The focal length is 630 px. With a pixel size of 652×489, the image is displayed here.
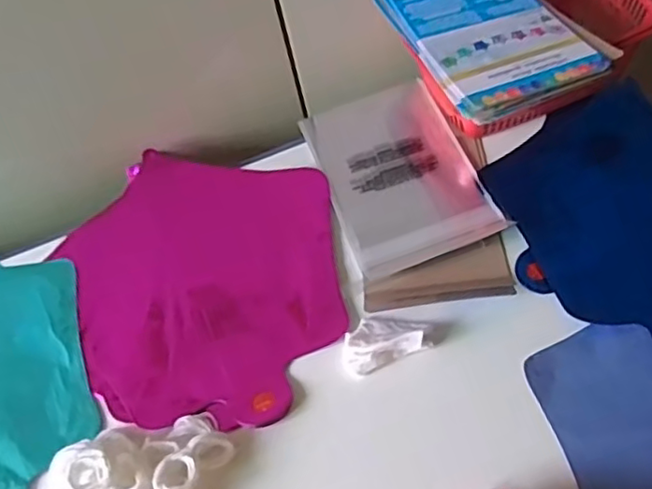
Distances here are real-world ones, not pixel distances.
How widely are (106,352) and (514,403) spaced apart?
30.3cm

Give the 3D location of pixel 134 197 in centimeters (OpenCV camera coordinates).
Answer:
(-16.1, -3.8, 59.3)

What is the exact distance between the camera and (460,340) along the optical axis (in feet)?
1.494

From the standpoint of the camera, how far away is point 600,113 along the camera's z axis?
1.841 ft

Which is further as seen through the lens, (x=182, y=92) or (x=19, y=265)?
(x=182, y=92)

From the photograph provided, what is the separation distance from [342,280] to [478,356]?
124 mm

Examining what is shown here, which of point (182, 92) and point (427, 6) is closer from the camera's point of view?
point (427, 6)

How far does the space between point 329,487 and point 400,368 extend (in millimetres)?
95

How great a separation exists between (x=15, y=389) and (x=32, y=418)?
3.1 cm

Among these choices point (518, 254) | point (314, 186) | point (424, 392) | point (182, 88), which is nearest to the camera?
point (424, 392)

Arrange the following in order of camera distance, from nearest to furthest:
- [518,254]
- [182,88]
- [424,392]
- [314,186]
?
[424,392] < [518,254] < [314,186] < [182,88]

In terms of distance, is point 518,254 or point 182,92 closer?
point 518,254

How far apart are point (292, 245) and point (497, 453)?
0.759 ft

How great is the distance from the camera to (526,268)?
1.586 ft

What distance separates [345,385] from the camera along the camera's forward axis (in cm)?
45.4

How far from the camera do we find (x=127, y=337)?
50.3 centimetres

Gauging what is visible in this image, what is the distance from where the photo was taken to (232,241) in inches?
21.35

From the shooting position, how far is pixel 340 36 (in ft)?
2.381

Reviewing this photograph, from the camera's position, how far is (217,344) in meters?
0.485

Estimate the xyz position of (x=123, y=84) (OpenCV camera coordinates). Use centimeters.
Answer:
(-20.6, -16.5, 72.9)

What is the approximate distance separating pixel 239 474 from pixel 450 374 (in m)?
0.159

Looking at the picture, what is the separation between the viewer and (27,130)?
713mm

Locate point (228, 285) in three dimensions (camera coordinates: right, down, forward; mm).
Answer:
(-72, 34, 514)
